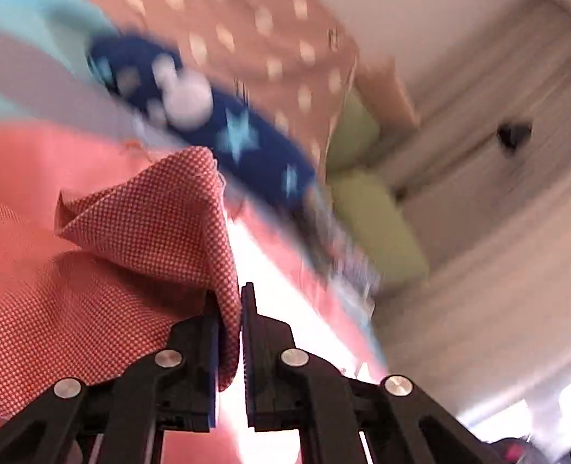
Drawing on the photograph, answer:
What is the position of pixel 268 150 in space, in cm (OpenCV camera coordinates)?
(-2.1, -10.7, 42.9)

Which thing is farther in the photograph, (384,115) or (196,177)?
(384,115)

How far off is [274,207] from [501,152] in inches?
51.57

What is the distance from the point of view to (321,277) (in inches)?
19.33

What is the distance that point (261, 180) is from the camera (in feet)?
1.443

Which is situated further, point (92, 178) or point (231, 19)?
point (231, 19)

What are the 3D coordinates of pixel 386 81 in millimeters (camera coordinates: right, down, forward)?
(458, -634, 1299)

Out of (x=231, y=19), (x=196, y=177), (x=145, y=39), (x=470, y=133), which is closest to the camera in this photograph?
(x=196, y=177)

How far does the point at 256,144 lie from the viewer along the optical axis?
42.0 cm

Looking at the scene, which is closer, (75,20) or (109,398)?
(109,398)

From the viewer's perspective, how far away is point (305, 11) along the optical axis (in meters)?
1.008

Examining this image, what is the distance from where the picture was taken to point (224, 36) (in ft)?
2.672

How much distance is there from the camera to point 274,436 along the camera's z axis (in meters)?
0.229

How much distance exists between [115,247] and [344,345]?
0.385m

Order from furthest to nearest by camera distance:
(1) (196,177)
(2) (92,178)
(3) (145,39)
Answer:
1. (3) (145,39)
2. (2) (92,178)
3. (1) (196,177)

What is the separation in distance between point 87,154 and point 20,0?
349 mm

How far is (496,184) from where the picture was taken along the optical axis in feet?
4.078

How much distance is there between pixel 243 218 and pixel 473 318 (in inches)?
48.19

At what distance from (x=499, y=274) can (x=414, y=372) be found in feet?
1.747

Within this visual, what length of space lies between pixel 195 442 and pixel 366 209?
4.106 feet

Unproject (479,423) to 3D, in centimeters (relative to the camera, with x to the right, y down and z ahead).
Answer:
(82.4, 78.2, 103.1)

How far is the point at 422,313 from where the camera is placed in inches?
51.90

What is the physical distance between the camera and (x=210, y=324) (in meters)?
0.090
